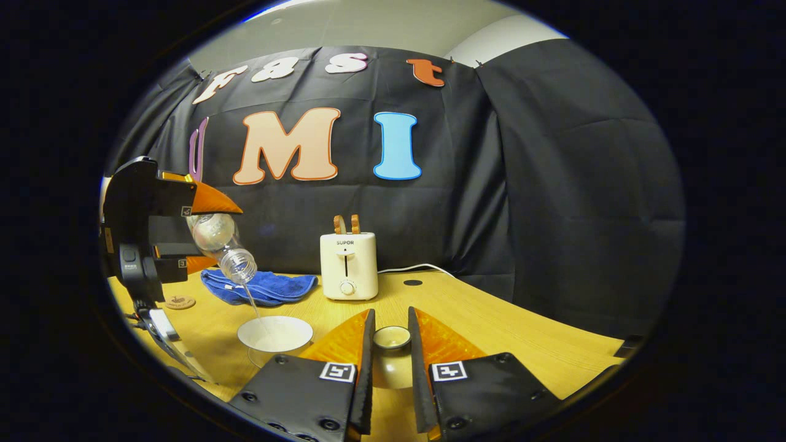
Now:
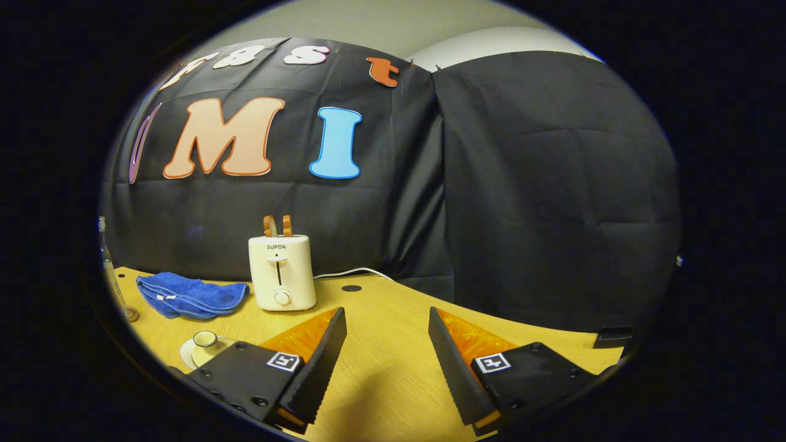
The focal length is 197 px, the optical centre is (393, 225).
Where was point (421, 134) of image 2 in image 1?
[478, 132]
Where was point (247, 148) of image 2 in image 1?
[313, 155]
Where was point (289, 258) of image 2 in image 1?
[356, 253]
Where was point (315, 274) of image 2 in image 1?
[380, 268]
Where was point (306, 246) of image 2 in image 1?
[372, 242]
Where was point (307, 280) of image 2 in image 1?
[372, 273]
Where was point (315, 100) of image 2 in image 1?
[369, 107]
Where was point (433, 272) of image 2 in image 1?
[494, 270]
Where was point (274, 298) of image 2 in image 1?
[340, 288]
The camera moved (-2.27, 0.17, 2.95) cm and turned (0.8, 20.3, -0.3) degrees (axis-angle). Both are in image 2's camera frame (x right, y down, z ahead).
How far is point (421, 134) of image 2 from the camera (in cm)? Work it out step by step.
Same point in image 1: (478, 132)
Lens distortion: too large to triangulate
Depth by eye ≈ 77.4 cm
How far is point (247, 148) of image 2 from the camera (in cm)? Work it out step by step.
Same point in image 1: (313, 155)
Lens distortion: too large to triangulate
Depth by eye ≈ 43.7 cm
